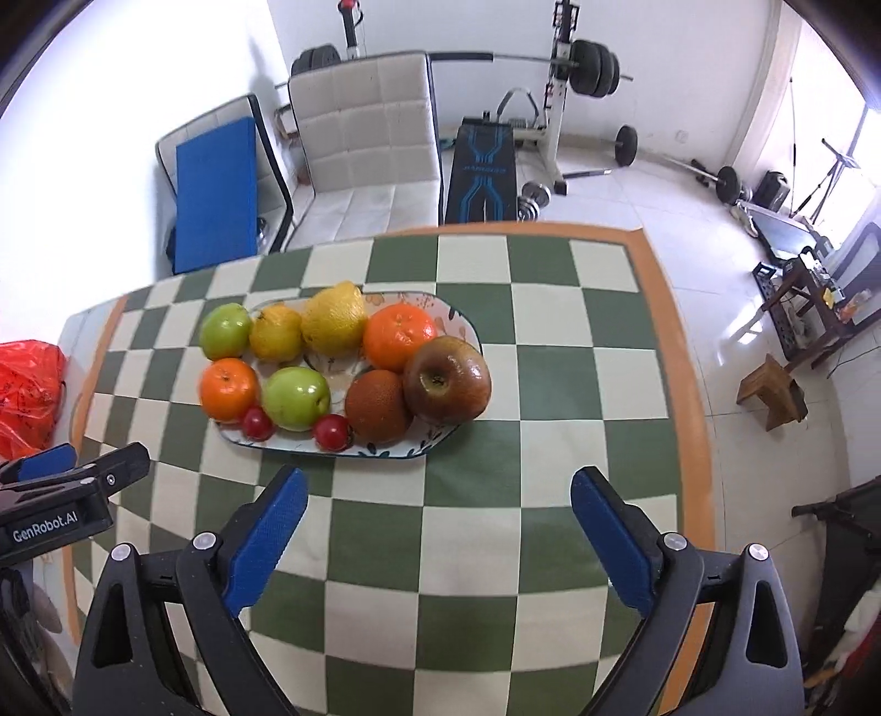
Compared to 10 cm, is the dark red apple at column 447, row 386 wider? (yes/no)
No.
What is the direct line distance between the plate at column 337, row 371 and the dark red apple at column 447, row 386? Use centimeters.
The distance of the plate at column 337, row 371 from the dark red apple at column 447, row 386 is about 13.4 cm.
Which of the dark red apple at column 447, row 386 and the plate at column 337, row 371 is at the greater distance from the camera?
Between the dark red apple at column 447, row 386 and the plate at column 337, row 371, the greater distance from the camera belongs to the plate.
